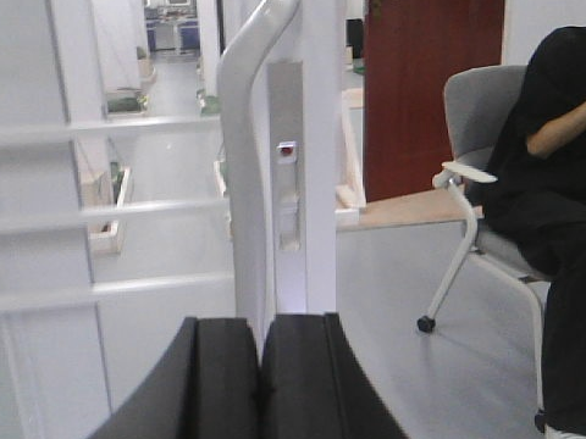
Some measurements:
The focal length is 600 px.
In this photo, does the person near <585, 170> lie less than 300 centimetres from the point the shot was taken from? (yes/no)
Yes
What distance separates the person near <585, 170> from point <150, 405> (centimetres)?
172.9 centimetres
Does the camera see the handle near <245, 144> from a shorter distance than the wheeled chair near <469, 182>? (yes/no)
Yes
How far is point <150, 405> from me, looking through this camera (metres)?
0.088 metres
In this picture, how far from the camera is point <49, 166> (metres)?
0.450 metres
